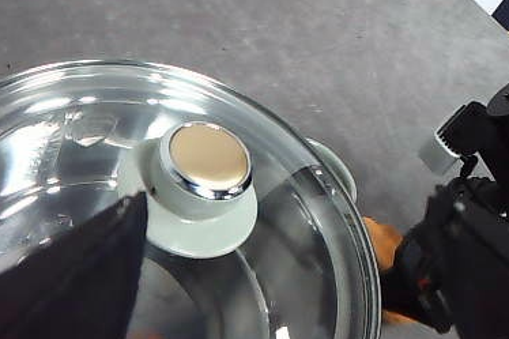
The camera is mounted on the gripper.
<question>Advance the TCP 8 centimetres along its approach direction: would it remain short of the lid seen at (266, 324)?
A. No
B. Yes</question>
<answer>B.</answer>
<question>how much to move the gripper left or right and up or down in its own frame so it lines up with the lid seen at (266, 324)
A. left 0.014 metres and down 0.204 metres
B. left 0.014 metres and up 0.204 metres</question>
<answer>A.</answer>
